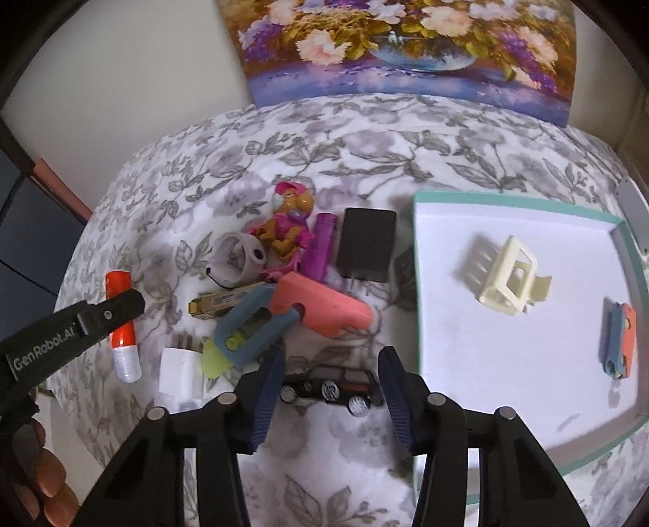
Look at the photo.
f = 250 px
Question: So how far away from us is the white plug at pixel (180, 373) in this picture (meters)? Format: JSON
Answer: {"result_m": 0.173}

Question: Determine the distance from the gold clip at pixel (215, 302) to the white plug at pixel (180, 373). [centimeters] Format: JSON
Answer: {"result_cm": 6.9}

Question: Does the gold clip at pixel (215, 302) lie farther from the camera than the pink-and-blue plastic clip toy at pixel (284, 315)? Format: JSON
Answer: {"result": true}

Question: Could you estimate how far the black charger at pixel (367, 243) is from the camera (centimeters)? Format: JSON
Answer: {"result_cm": 18.0}

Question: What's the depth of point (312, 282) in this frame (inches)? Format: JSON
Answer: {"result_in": 6.7}

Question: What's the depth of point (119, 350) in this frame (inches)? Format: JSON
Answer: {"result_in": 4.5}

